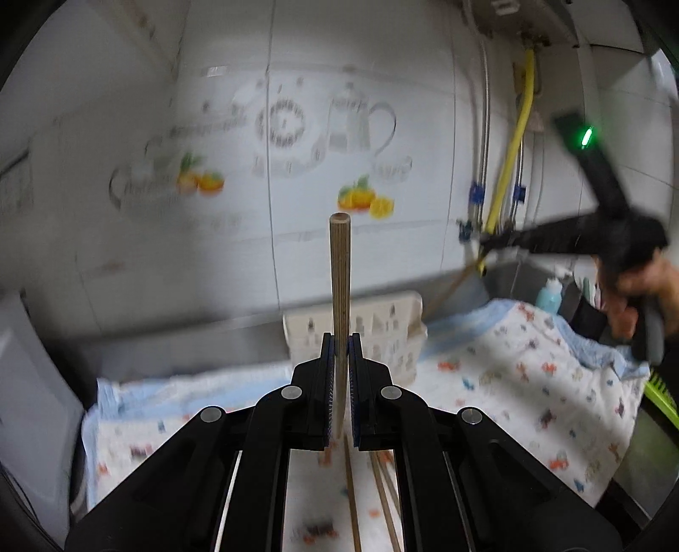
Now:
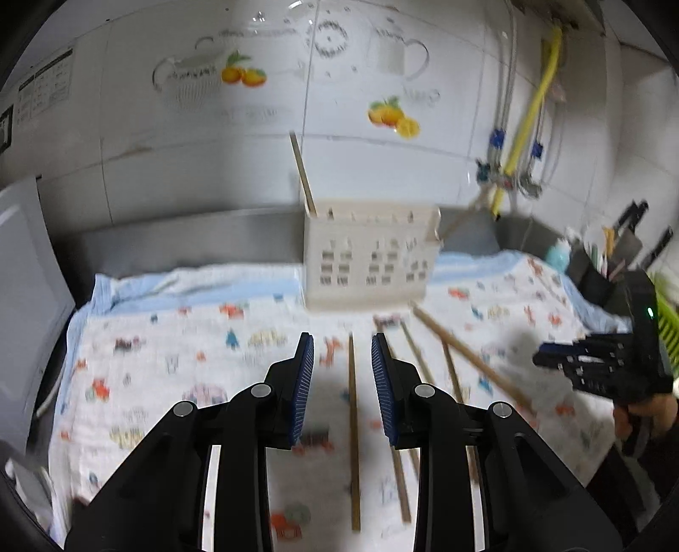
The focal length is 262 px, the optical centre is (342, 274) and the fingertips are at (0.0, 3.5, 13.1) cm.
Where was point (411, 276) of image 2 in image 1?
[398, 368]
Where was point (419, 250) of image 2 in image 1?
[403, 347]
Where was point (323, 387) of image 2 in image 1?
[324, 484]
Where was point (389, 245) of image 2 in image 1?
[372, 349]
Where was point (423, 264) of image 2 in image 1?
[409, 356]
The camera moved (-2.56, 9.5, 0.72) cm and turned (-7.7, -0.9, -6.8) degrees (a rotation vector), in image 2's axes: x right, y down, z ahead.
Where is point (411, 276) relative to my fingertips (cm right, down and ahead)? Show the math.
In image 1: (398, 368)
Lens distortion: too large to triangulate
Depth by eye: about 37.0 cm
Right of the camera: about 10.1 cm
Down from the camera: about 0.2 cm
From the fingertips = (right, down, depth) - fingertips = (10.1, 0.2, 37.0) - (0.0, 3.5, 13.1) = (10.1, -3.3, 23.9) cm
Is that point where the fingertips would close? no
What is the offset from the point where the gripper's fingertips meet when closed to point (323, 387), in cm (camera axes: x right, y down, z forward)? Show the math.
In image 1: (324, 484)
Lens distortion: too large to triangulate
Depth by eye: about 26.7 cm
Right of the camera: about -2.1 cm
Down from the camera: about 12.2 cm
From the fingertips = (right, down, depth) - fingertips = (-2.1, 12.2, 26.7) - (0.0, 3.5, 13.1) = (-2.1, 8.7, 13.6) cm
Is that point where the fingertips would close? no
